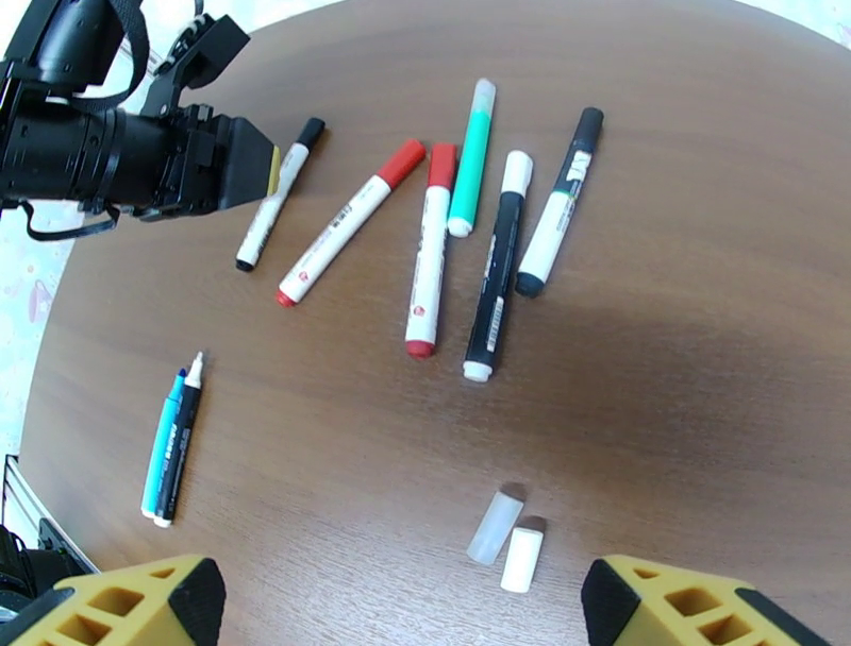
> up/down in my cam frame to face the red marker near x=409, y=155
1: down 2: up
2
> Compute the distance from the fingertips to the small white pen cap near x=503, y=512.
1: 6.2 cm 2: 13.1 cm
2
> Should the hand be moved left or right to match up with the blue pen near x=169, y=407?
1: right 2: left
2
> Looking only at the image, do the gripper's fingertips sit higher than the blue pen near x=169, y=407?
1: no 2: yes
1
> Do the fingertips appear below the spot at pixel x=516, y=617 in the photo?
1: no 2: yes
1
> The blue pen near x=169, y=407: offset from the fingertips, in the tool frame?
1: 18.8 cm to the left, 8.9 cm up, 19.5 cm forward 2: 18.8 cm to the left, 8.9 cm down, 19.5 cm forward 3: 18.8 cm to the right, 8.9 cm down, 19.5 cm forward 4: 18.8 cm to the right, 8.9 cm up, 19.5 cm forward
2
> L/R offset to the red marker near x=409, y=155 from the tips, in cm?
0.6 cm to the left.
